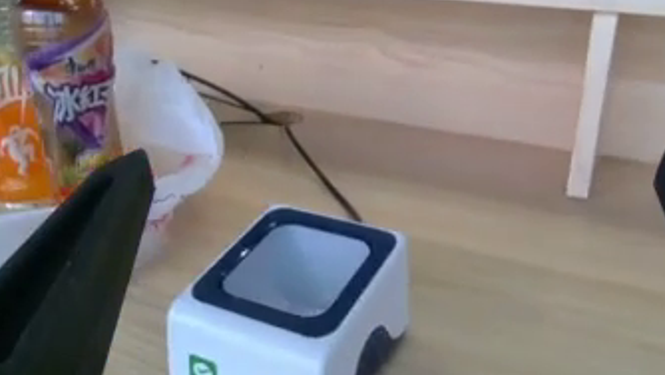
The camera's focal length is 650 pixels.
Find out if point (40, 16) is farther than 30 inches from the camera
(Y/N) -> N
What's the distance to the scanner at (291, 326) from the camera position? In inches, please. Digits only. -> 12.5
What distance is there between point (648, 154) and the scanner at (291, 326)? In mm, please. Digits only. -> 431
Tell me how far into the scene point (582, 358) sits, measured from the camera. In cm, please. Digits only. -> 37.2
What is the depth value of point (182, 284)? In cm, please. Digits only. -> 45.8
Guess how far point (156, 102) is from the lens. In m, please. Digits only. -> 0.507
